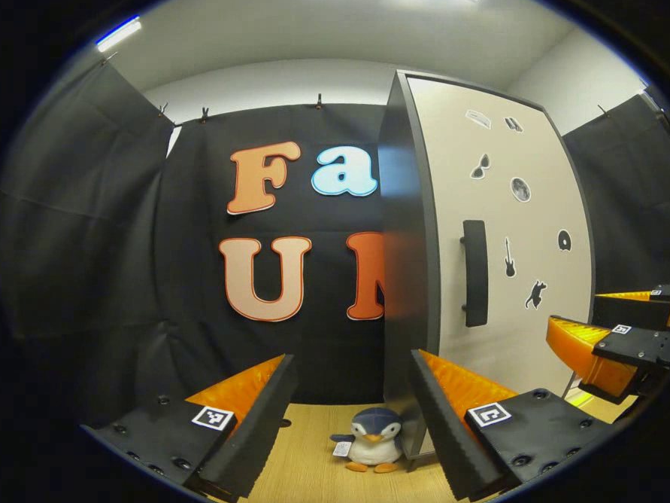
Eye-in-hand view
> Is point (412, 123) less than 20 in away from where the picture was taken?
yes
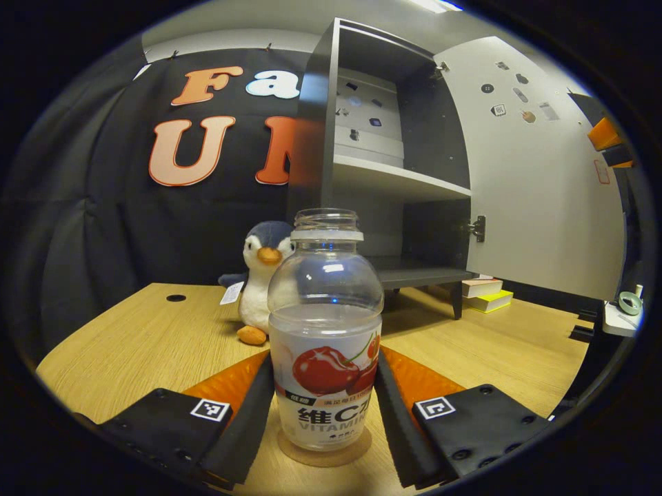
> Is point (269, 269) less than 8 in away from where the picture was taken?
no
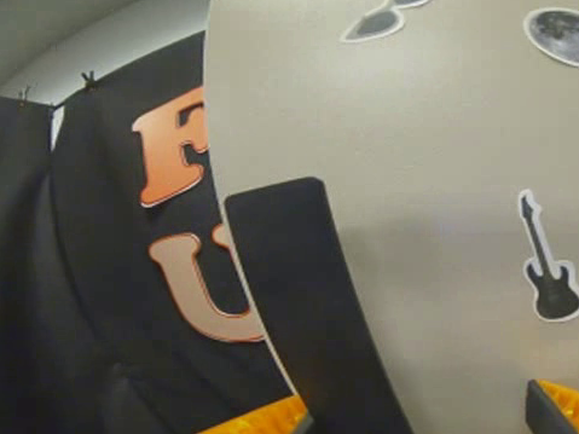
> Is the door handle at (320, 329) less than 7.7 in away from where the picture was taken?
yes
